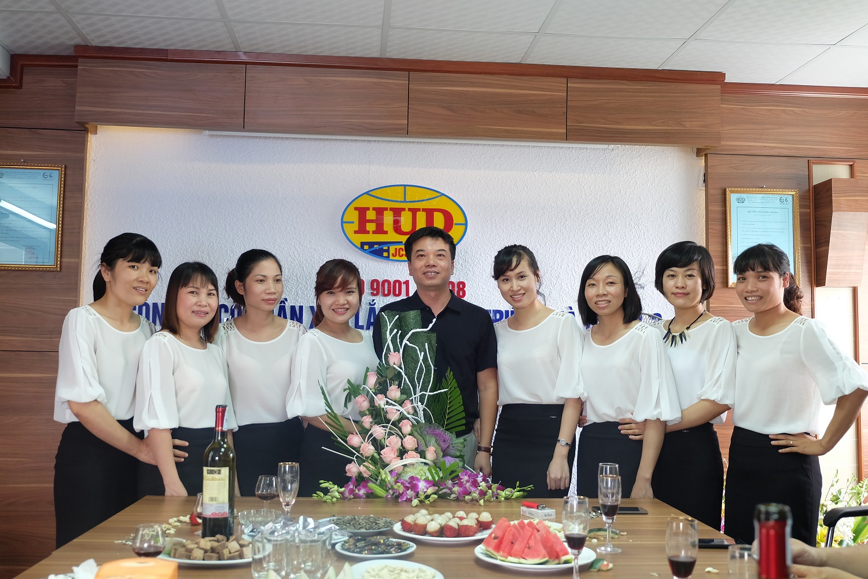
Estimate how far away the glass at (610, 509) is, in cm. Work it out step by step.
Endpoints: (609, 474), (609, 553)
True size ≈ 18.5 cm
Apparent size = 553 − 474 = 79 px
Focal length ≈ 870 px
Depth = focal length × true size ÷ apparent size = 870 × 18.5 ÷ 79 = 203.7 cm
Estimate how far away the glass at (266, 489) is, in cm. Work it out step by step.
Endpoints: (266, 475), (266, 508)
True size ≈ 9.1 cm
Apparent size = 508 − 475 = 33 px
Depth = focal length × true size ÷ apparent size = 870 × 9.1 ÷ 33 = 239.9 cm
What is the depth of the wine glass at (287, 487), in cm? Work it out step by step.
Endpoints: (288, 461), (288, 520)
True size ≈ 14.6 cm
Apparent size = 520 − 461 = 59 px
Depth = focal length × true size ÷ apparent size = 870 × 14.6 ÷ 59 = 215.3 cm
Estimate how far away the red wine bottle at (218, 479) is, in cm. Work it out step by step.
Endpoints: (220, 405), (218, 534)
True size ≈ 30.5 cm
Apparent size = √((220 − 218)² + (534 − 405)²) = 129 px
Depth = focal length × true size ÷ apparent size = 870 × 30.5 ÷ 129 = 205.7 cm
